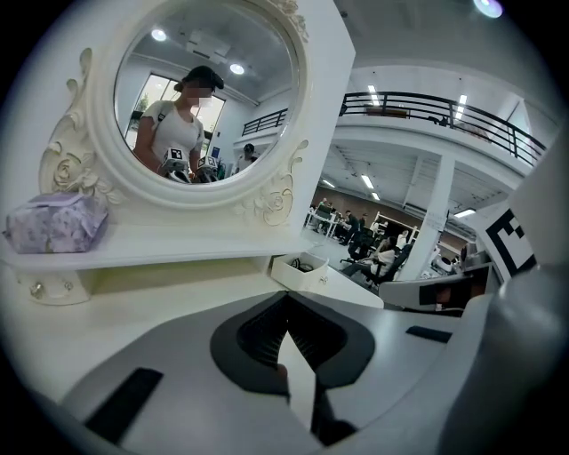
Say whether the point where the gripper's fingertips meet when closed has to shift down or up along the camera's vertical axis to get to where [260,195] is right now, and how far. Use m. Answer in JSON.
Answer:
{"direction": "up", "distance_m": 0.143}

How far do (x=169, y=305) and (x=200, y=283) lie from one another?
0.081m

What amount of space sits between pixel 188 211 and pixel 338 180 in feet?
15.632

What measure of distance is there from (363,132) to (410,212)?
3610 millimetres

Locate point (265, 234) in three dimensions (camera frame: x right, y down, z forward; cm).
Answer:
(-6.4, 2.3, 42.1)

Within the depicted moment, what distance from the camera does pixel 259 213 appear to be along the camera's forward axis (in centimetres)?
39.1

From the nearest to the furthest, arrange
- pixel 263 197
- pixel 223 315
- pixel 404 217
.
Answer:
pixel 223 315
pixel 263 197
pixel 404 217

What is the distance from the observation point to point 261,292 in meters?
0.284

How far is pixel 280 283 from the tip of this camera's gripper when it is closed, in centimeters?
23.7

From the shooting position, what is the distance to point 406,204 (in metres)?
3.657

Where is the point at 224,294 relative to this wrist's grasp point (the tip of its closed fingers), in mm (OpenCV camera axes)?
(-132, 85, 133)

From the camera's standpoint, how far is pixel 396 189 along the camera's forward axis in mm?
3430

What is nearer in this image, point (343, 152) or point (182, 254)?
point (182, 254)

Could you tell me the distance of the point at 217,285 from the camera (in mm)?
257

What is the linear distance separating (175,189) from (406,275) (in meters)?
2.436

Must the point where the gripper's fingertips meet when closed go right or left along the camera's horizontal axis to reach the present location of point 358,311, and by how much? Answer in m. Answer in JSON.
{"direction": "right", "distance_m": 0.036}

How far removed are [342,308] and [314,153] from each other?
54.1 cm

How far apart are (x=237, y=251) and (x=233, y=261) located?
0.129 metres

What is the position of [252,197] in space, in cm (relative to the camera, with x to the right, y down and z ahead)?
(-8.9, -8.0, 35.8)

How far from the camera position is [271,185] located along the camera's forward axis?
1.248 feet

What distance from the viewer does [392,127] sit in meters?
1.501

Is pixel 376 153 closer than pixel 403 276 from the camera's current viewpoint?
No

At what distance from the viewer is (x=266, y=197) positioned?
15.04 inches

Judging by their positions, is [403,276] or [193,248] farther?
[403,276]

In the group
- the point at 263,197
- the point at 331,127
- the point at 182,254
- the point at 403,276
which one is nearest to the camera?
the point at 182,254

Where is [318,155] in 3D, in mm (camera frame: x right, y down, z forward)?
(140, -303, 519)

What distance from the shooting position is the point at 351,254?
10.227 feet
